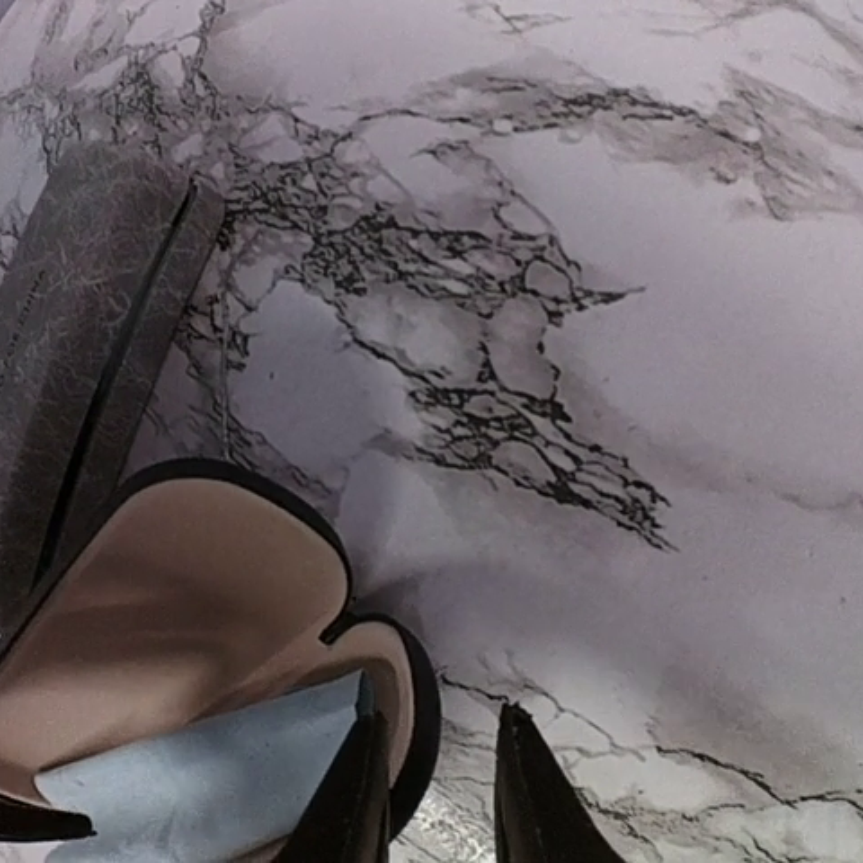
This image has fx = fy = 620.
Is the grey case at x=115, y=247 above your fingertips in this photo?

yes

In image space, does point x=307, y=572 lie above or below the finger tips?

above

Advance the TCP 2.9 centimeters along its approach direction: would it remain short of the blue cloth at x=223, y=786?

no

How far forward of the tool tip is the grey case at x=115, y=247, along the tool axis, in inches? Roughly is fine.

4 inches

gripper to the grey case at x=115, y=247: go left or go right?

left

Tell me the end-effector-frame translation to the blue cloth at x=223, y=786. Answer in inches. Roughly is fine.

2 inches left, then 2 inches down, then 1 inch forward

